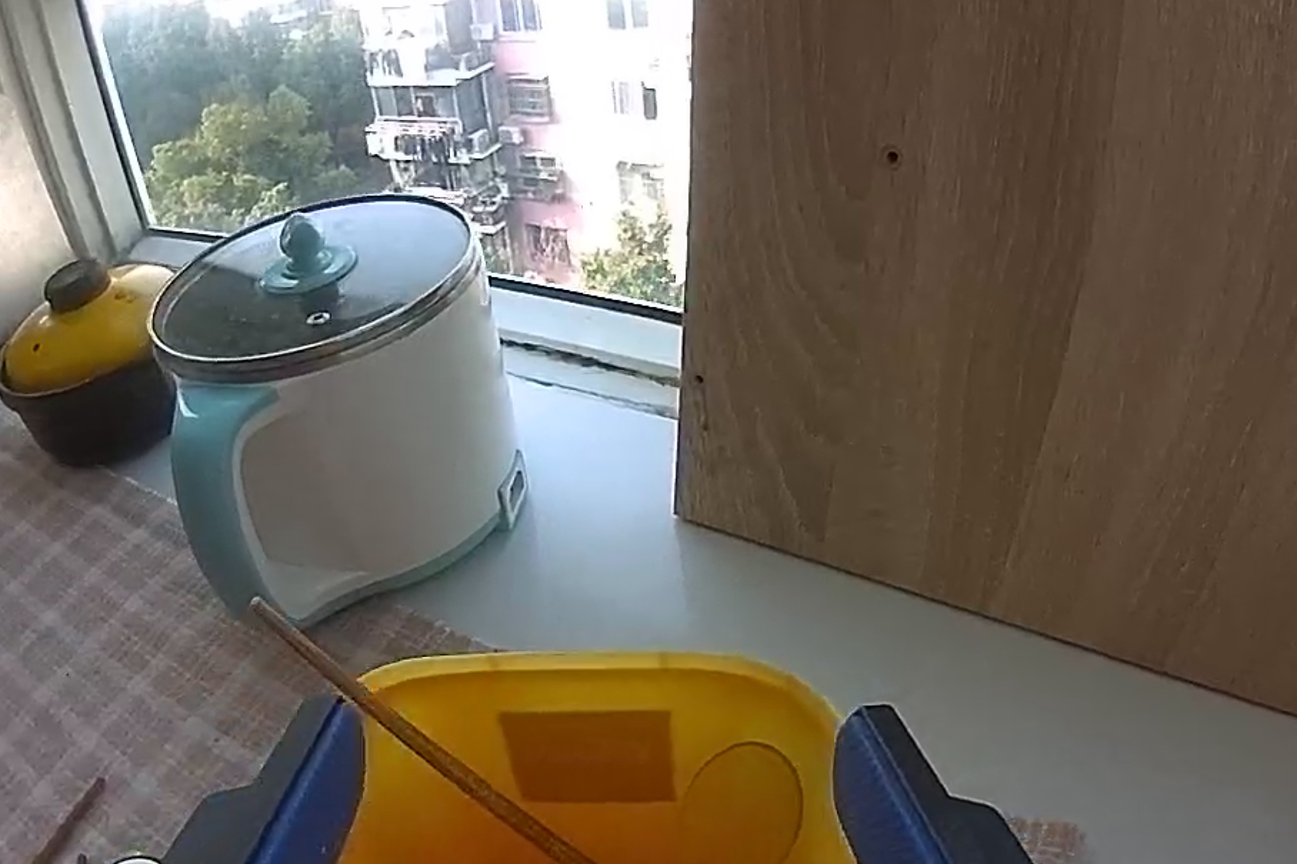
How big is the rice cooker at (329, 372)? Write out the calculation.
Actual size ~ 18.8 cm
Edge pixels: (299, 211), (370, 591)
Size in pixels = sqrt((370 - 299)**2 + (591 - 211)**2) = 387 px
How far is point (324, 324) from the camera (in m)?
0.360
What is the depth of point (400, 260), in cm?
40.1
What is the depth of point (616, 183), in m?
0.538
